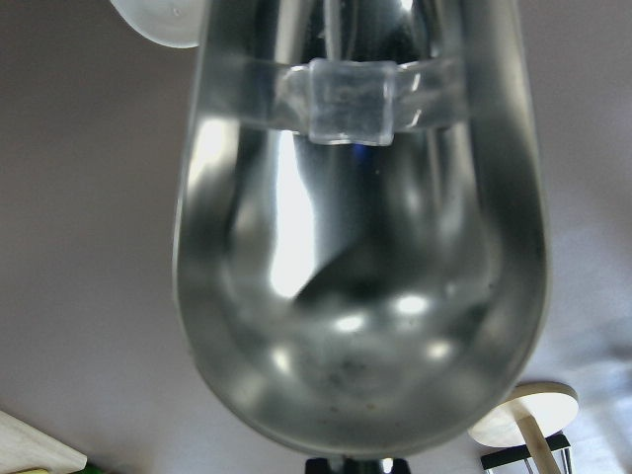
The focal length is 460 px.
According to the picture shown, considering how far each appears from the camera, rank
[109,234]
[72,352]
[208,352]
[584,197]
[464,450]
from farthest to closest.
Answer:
[464,450] → [72,352] → [584,197] → [109,234] → [208,352]

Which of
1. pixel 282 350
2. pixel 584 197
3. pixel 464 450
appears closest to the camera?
pixel 282 350

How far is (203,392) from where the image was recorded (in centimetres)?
51.8

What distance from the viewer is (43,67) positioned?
0.279 meters

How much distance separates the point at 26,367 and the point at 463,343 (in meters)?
0.449

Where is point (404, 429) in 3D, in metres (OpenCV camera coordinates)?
(0.030, 0.067, 0.158)

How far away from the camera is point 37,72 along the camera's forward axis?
28.1 cm

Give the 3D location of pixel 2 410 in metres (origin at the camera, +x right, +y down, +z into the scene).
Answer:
(-0.346, 0.192, 0.499)

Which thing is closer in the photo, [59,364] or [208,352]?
[208,352]

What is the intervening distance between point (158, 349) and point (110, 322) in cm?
5.8

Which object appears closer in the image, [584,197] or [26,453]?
[584,197]

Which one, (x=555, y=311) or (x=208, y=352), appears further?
(x=555, y=311)

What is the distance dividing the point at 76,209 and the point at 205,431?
350 millimetres

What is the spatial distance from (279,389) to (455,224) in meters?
0.122

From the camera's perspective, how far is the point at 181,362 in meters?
0.480

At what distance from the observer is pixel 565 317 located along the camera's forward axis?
497 millimetres

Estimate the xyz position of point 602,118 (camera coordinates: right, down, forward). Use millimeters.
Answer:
(215, -88, 342)

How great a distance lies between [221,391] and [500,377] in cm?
10.9

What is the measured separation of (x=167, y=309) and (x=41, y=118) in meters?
0.198

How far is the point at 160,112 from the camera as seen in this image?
12.02 inches

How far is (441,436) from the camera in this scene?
156mm

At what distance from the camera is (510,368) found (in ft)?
0.612

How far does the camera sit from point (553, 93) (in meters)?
0.325
